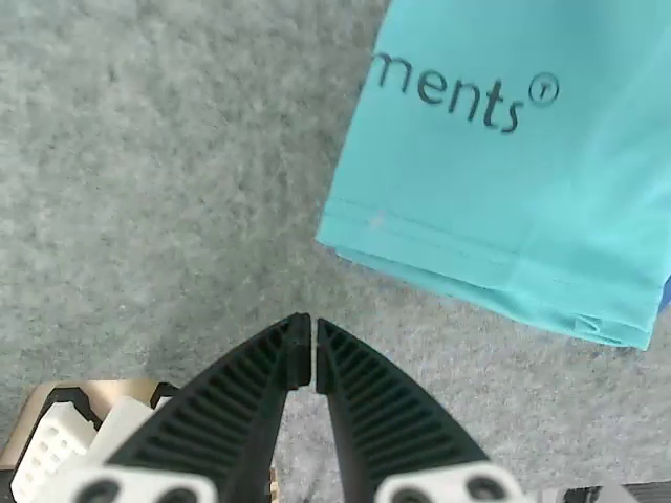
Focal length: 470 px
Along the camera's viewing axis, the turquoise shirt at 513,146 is nineteen centimetres out.
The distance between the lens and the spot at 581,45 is eighteen centimetres.
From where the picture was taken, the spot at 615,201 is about eighteen centimetres away.
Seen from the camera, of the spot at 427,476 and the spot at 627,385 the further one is the spot at 627,385.
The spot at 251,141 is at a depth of twenty-two centimetres.
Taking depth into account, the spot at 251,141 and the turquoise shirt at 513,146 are twelve centimetres apart.
